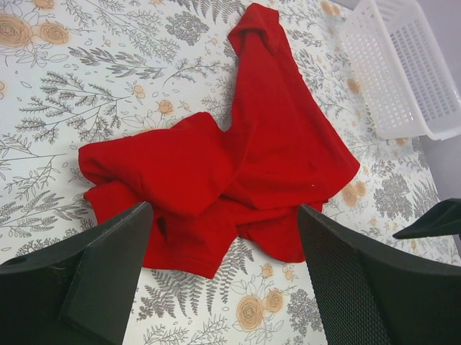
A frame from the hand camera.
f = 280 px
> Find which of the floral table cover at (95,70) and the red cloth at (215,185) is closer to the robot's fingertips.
red cloth
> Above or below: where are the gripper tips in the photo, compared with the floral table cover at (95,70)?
below
